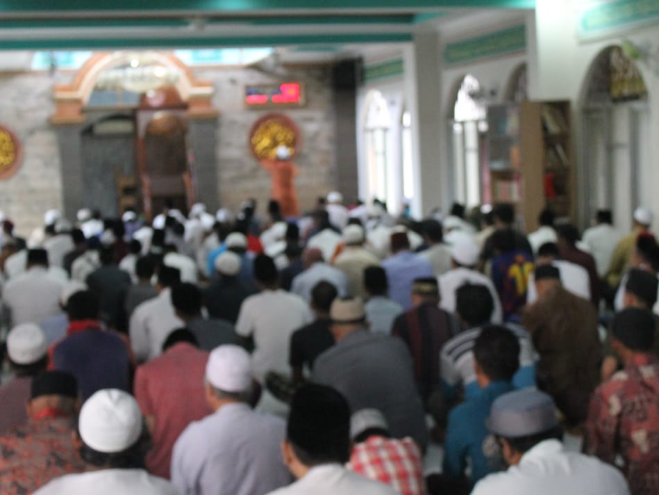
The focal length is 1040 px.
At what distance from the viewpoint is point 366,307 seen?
6.24 m

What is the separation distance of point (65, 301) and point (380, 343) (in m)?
2.54

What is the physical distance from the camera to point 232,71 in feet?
60.1

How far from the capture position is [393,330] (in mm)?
5730

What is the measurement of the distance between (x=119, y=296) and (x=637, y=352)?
448 centimetres

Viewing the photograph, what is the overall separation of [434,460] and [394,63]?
11.4 meters

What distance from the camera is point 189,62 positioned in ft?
59.3

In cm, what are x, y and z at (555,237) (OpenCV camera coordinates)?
(191, -9, 877)

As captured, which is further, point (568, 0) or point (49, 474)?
point (568, 0)

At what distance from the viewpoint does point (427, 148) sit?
46.7 ft

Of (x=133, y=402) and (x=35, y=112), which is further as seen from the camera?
(x=35, y=112)

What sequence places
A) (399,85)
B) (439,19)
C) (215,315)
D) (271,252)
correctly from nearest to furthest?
(215,315) < (271,252) < (439,19) < (399,85)

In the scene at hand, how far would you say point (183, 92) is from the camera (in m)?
18.1

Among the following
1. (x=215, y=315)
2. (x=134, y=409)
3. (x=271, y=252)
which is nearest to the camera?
(x=134, y=409)

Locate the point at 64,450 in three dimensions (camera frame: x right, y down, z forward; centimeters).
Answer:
(-84, 65, 330)

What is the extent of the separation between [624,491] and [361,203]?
11.4 m

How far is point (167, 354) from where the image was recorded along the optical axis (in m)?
4.56

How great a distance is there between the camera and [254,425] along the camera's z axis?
359 cm

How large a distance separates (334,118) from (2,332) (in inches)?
376

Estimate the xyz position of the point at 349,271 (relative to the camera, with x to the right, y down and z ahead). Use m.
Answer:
(0.15, 0.18, 7.97)

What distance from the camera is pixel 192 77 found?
59.1ft

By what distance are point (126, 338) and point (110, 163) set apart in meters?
15.0

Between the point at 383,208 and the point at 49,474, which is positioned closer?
the point at 49,474
